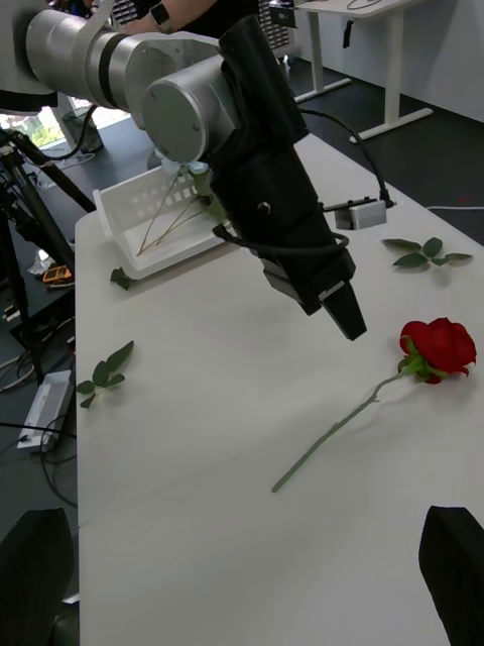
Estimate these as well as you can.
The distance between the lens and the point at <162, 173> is 0.945 metres.
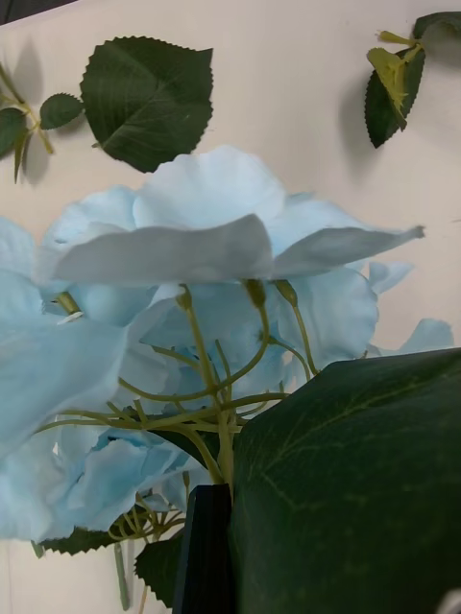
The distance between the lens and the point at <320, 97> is 0.252 metres.
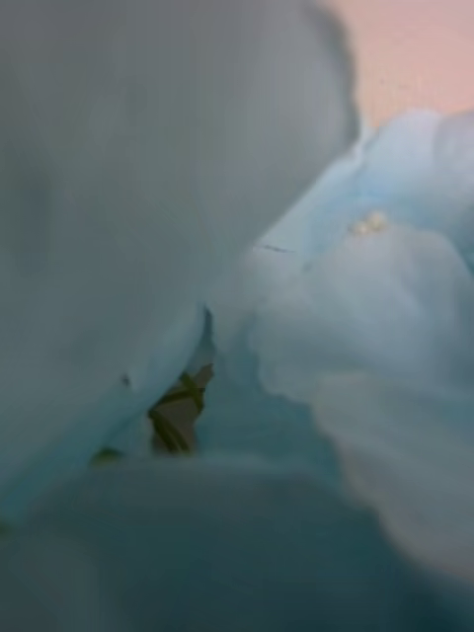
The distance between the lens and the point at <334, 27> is 0.099 metres.
